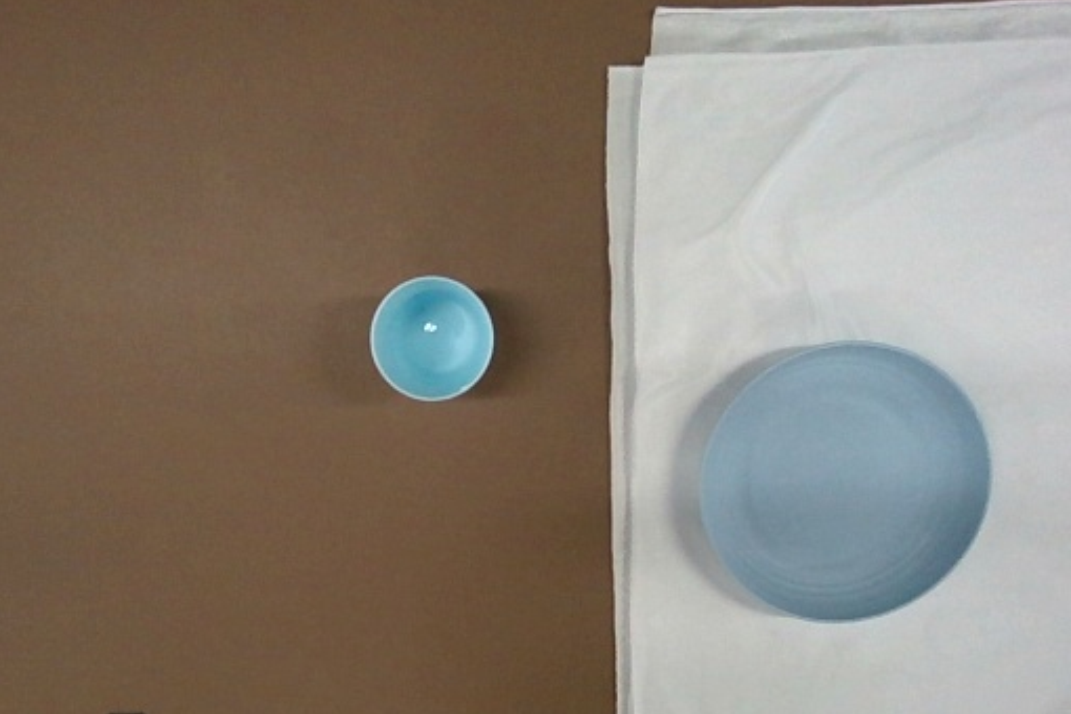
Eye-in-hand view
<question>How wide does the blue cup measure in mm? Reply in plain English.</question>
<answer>The blue cup: about 83mm.</answer>
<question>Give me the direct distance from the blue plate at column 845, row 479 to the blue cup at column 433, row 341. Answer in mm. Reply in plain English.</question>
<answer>It's about 304mm.</answer>
